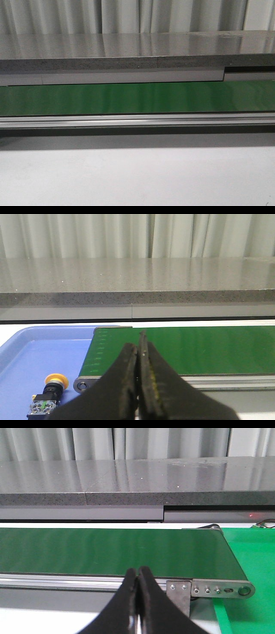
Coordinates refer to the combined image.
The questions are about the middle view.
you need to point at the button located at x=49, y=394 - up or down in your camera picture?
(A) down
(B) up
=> A
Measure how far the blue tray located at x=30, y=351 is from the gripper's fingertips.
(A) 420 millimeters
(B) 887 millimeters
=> A
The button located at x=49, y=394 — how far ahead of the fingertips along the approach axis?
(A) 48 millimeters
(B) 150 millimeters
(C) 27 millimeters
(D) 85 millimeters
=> B
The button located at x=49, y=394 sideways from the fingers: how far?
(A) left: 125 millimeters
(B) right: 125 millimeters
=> A
